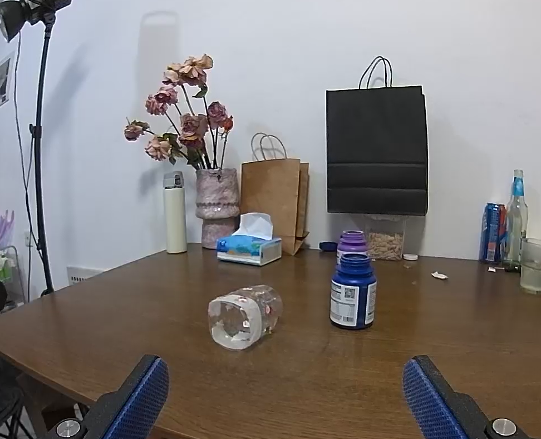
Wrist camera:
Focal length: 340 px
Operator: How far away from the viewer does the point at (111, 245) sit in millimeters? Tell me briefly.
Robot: About 1299 millimeters.
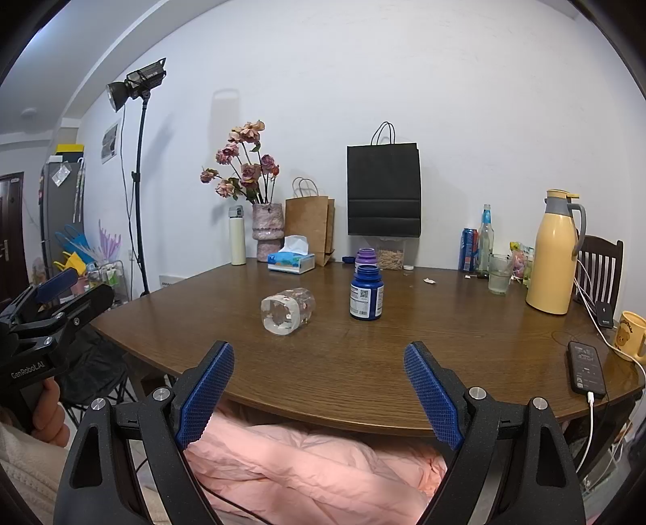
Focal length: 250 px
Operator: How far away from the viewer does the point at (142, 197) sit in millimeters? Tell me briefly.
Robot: About 1300 millimeters.
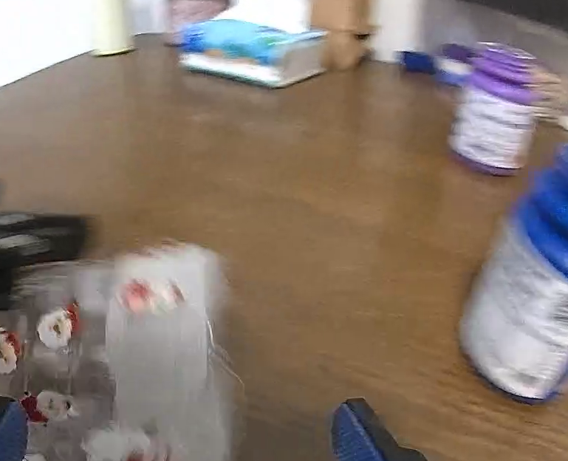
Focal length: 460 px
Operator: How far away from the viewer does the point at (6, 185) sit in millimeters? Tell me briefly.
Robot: About 283 millimeters.
